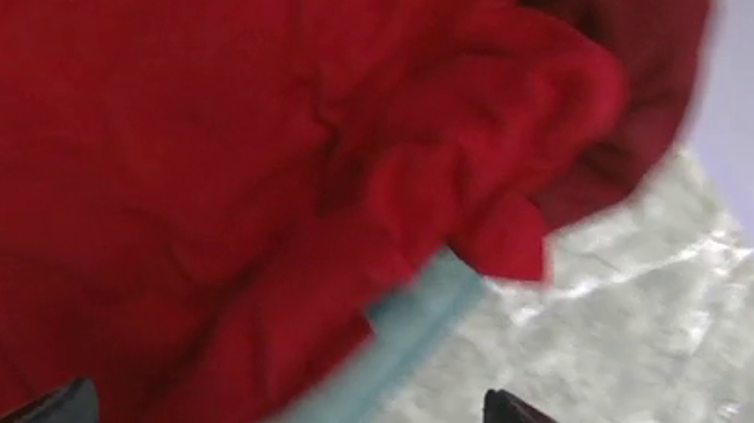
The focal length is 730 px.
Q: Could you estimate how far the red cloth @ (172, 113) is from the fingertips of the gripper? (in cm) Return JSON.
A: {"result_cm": 13.2}
